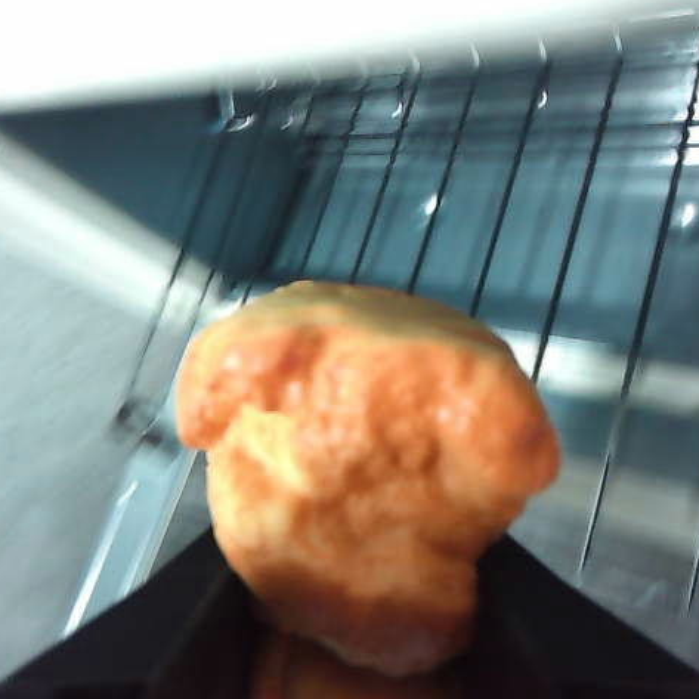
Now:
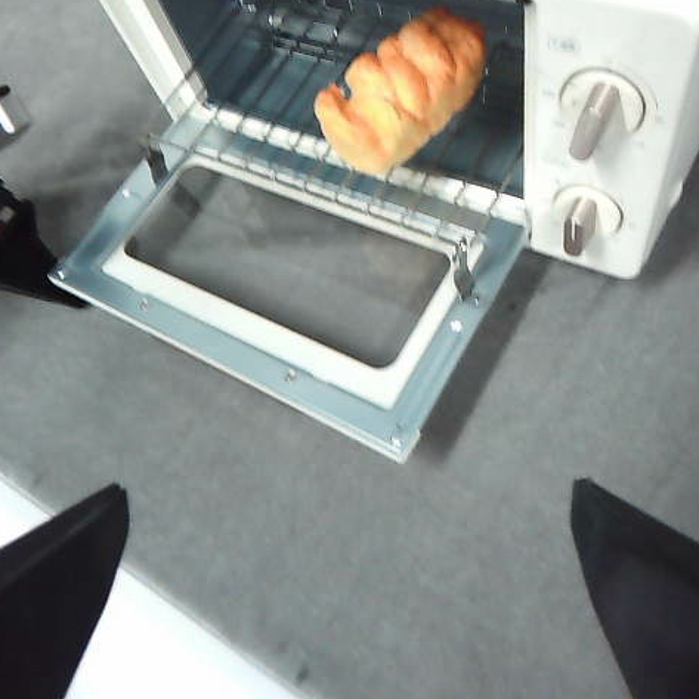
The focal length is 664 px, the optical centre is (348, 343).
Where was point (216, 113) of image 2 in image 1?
[242, 305]
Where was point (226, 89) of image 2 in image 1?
[249, 255]
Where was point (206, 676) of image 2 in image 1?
out of view
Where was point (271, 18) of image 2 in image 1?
[287, 118]
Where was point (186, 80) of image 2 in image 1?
[177, 277]
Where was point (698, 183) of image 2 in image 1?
out of view
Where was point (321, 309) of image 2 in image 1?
hidden
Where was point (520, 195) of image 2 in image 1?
out of view
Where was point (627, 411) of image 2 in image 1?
out of view
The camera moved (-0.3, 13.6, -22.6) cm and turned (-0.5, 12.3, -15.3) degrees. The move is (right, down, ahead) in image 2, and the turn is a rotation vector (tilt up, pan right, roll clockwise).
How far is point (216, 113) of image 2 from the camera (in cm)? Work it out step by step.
Match in image 1: (242, 305)
Lens distortion: small
With the camera's turn undone = (242, 305) rotated by (0.5, -12.3, 15.3) degrees = (106, 249)
Parallax in y = 249 - 113 = 136 px
Pixels from centre = 249 - 343 = -94 px
Depth = (focal length · move down - pixels from centre · move ahead) / parallax = (664 · 13.6 - (-94) · (-22.6)) / 136 = (9030.4 - 2124.4) / 136 = 6906 / 136 = 50.8 cm
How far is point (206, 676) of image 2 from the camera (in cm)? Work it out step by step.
Match in image 1: out of view, so can't triangulate
Estimated depth ≈ 36.9 cm
